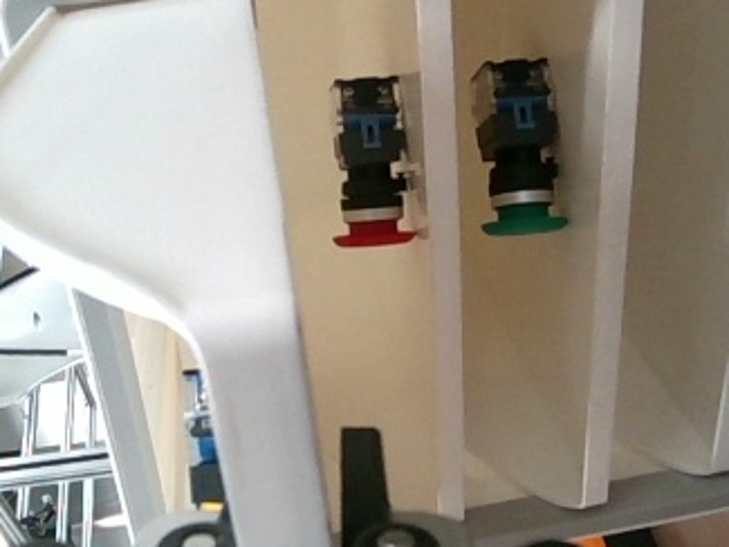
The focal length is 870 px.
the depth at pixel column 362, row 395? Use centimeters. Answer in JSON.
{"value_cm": 43.9}

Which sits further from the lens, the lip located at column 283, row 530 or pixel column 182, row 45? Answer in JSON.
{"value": "pixel column 182, row 45"}

